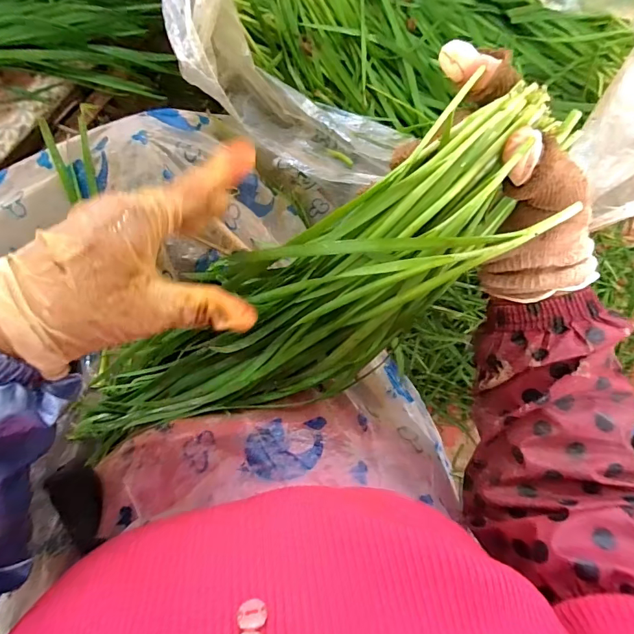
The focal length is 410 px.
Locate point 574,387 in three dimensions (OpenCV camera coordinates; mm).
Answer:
(161, 44, 259)

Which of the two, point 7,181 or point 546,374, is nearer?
point 546,374

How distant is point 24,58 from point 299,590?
0.623 m

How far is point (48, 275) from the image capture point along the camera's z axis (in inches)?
7.02

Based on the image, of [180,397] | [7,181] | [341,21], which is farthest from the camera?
[341,21]

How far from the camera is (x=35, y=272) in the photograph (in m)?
0.177

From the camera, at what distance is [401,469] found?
0.301 meters

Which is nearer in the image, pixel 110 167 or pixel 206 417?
pixel 206 417

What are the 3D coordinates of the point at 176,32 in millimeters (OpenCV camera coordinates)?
(-130, -262, 380)

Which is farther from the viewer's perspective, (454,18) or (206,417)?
(454,18)

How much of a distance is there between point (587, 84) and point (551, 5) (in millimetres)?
100

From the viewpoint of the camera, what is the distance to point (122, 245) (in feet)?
0.623

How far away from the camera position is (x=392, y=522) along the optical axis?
0.221 m

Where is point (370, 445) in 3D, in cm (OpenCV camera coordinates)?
(3.9, 9.4, 30.1)

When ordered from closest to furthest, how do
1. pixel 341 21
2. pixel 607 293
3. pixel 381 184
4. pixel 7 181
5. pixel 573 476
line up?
1. pixel 381 184
2. pixel 573 476
3. pixel 7 181
4. pixel 341 21
5. pixel 607 293

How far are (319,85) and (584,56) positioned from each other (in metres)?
0.315

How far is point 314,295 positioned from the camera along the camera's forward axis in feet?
0.882

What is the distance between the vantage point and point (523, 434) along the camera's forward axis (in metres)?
0.282

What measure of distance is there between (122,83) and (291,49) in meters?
0.244

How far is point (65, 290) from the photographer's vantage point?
0.180m

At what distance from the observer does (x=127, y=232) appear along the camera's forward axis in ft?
0.626

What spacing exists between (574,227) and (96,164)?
0.361m

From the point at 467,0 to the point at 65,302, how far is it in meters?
0.533
